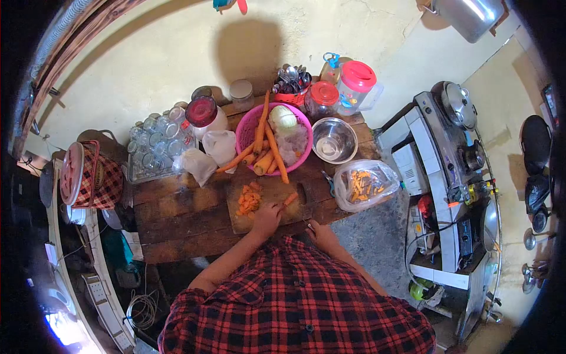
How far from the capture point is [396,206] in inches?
59.79

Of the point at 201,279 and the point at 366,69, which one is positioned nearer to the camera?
the point at 201,279

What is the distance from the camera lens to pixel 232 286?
23.5 cm

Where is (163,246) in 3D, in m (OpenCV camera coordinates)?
(-0.491, 0.294, 0.560)

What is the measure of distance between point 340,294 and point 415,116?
1417 millimetres

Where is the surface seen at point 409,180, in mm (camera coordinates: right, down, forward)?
(1175, 73, 1453)

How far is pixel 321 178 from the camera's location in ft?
2.166

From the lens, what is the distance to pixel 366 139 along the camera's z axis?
2.365ft

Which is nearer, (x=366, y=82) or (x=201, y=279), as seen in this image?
(x=201, y=279)

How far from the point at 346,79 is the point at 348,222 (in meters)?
1.214

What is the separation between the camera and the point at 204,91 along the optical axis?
570mm

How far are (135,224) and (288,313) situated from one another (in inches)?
31.77

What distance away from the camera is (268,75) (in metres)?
0.639

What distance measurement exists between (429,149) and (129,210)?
6.081 ft

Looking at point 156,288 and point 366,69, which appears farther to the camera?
point 156,288

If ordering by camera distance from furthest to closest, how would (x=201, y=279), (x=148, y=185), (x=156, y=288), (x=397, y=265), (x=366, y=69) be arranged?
(x=397, y=265), (x=156, y=288), (x=148, y=185), (x=366, y=69), (x=201, y=279)

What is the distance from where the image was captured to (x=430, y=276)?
3.457 feet

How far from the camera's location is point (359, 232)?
56.09 inches

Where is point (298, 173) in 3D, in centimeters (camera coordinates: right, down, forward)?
(4.2, 0.2, 65.1)

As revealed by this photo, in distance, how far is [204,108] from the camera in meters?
0.489

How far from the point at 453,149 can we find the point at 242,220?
136.3 centimetres

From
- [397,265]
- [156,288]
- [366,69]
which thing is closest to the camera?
[366,69]

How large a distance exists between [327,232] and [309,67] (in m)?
0.635
